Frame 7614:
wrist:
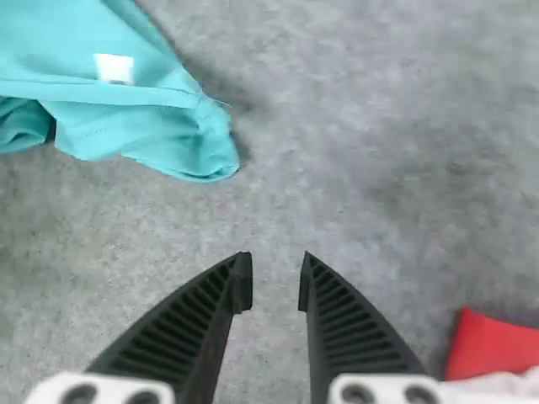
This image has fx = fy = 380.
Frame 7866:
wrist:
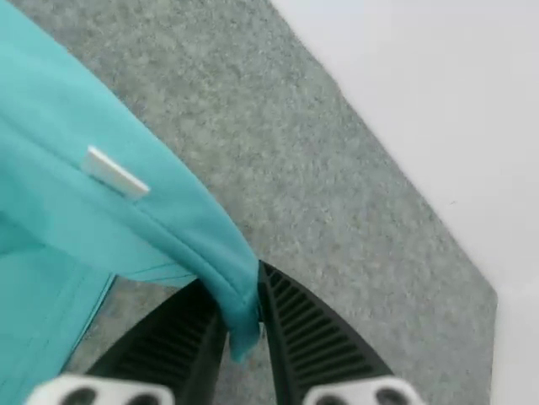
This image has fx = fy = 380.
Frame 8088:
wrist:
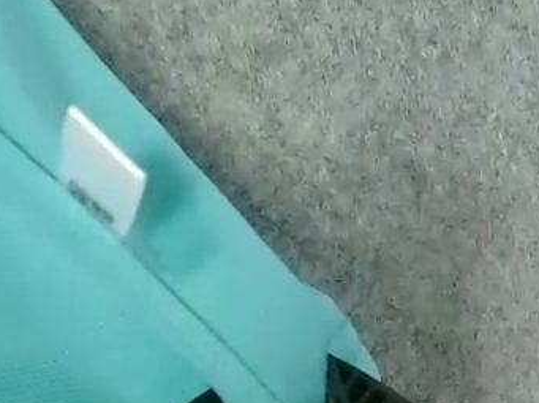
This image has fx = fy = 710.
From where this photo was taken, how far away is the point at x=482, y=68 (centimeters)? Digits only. 23.5
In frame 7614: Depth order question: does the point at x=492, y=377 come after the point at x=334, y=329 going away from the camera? Yes
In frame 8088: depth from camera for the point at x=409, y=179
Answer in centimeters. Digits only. 21.9
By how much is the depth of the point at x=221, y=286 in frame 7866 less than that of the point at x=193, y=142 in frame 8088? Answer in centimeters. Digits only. 7.7
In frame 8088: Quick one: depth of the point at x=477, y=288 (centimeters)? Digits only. 22.5
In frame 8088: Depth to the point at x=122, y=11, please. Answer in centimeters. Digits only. 19.0
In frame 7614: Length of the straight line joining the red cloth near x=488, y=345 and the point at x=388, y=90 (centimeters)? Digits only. 16.5
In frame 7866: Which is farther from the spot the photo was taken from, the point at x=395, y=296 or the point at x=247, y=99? point at x=395, y=296
